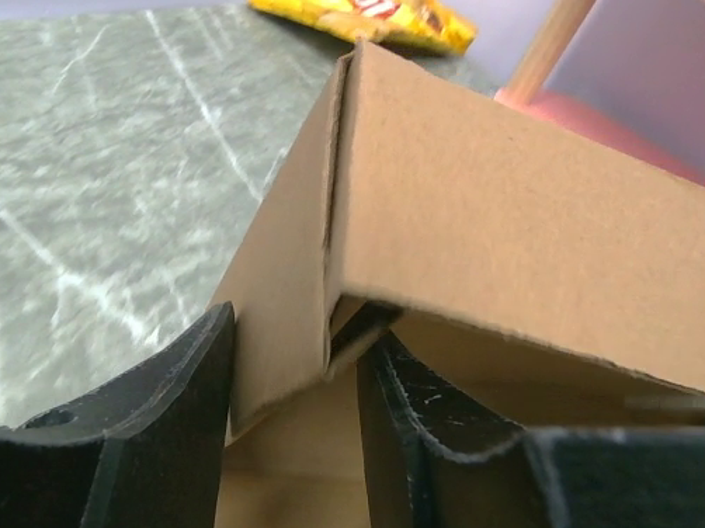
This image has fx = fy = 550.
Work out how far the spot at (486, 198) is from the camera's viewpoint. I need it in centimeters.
Around 9.8 centimeters.

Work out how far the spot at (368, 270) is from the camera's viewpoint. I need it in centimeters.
Around 8.0 centimeters.

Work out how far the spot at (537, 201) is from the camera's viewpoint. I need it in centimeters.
Around 10.4 centimeters.

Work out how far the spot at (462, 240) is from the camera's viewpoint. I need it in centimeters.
Around 9.1 centimeters.

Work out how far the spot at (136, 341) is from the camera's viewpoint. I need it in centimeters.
Around 26.0 centimeters.

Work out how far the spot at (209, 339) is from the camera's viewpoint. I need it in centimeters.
Around 11.6 centimeters.

